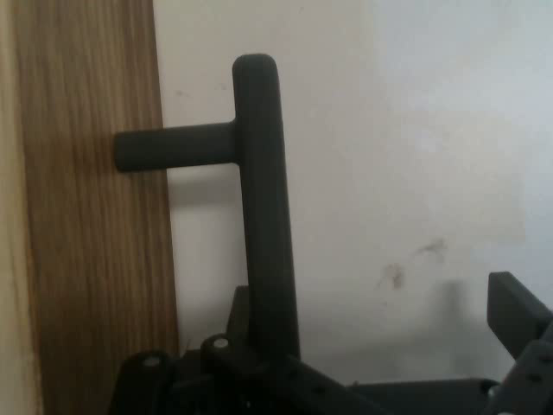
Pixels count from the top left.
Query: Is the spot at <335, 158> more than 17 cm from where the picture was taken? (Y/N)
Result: Y
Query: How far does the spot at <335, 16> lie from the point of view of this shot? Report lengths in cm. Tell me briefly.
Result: 23.4 cm, roughly.
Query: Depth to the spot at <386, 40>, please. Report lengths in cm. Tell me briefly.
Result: Roughly 23.2 cm from the viewpoint.
